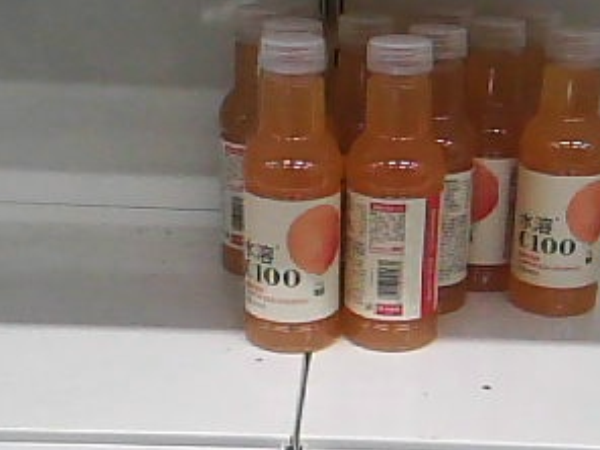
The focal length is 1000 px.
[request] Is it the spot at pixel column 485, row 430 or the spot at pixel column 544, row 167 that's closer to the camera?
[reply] The spot at pixel column 485, row 430 is closer.
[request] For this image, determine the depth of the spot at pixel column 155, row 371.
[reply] Estimated at 617 mm.
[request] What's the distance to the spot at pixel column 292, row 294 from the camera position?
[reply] Estimated at 627 mm.
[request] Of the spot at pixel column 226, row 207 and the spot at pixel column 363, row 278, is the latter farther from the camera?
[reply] No.
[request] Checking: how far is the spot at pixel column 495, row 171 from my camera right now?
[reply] The spot at pixel column 495, row 171 sits about 701 mm away.
